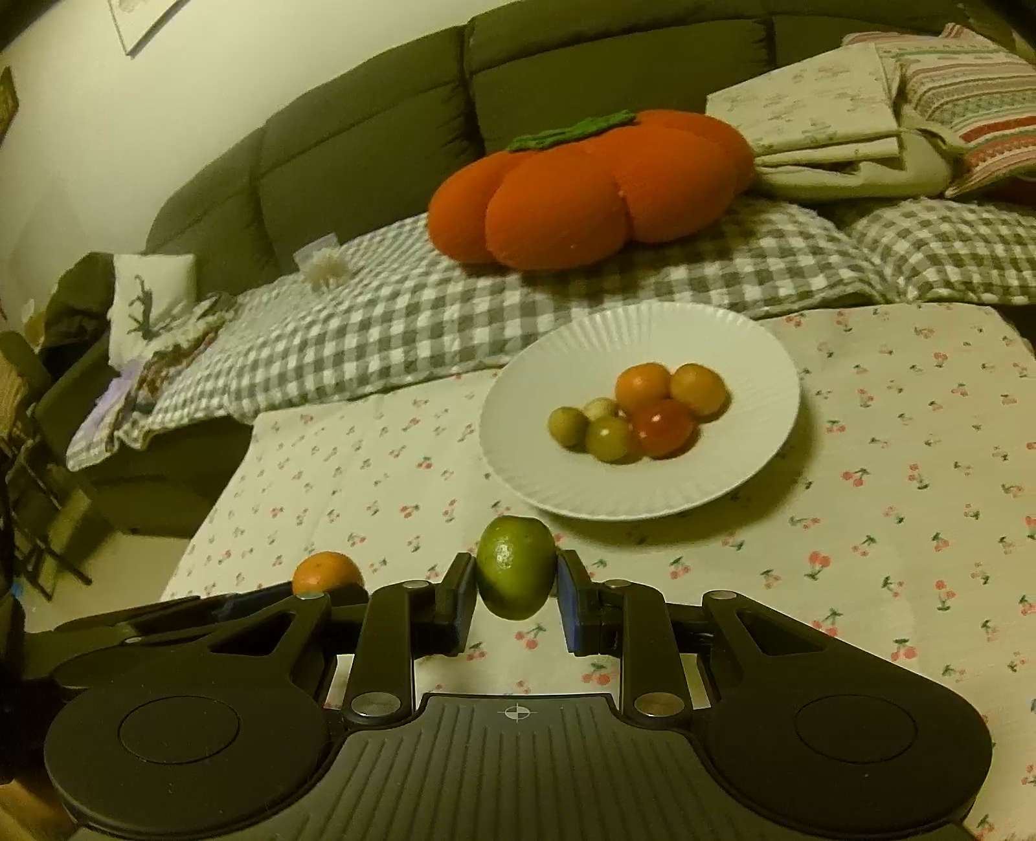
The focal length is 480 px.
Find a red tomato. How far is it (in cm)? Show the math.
Pixel: (664, 427)
Edge pixels: (653, 403), (676, 450)
Apparent span = √((676 − 653)² + (450 − 403)²) = 52 px
Actual span ≈ 3.2 cm
Depth = focal length × actual span / apparent span = 480 × 3.2 / 52 = 29.5 cm
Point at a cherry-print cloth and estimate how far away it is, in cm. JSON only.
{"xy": [886, 526], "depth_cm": 20.5}
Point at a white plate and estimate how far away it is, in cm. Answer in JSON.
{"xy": [574, 366], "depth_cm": 36.5}
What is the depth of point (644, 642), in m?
0.074
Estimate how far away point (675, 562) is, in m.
0.242
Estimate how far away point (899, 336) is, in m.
0.285
